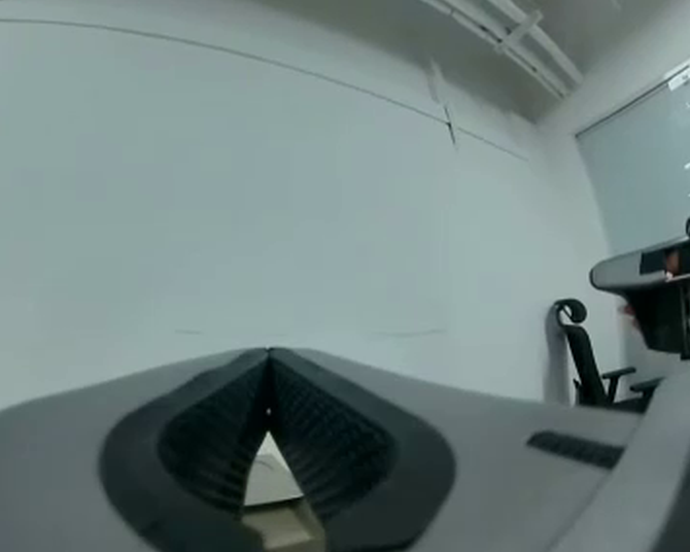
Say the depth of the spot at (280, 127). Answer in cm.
About 94.9cm
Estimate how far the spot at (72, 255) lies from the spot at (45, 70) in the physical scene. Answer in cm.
About 69.8cm
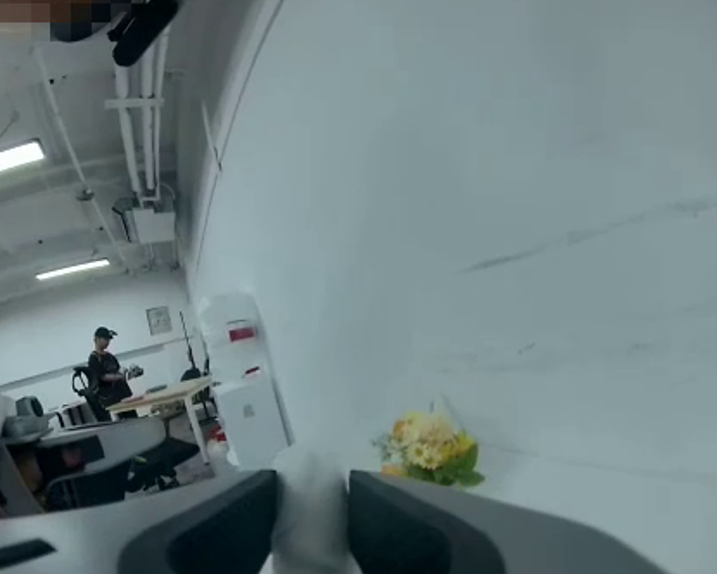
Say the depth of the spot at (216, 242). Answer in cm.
About 172.0cm
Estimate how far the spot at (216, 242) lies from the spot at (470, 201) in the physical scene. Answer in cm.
About 177.8cm
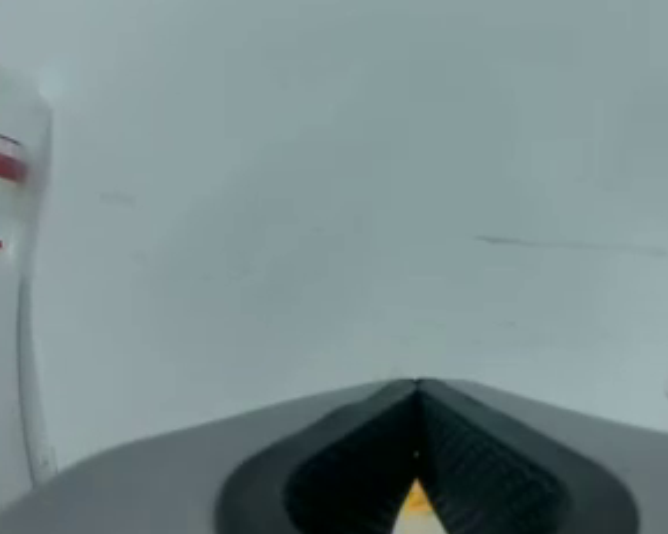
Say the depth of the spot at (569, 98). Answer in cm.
About 43.8cm
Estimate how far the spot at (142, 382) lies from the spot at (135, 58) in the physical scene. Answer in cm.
About 69.7cm
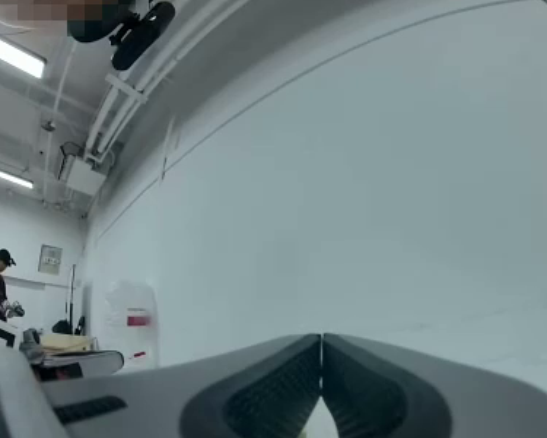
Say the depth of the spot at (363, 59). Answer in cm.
About 72.5cm
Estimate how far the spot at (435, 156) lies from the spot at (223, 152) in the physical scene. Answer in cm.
About 96.4cm
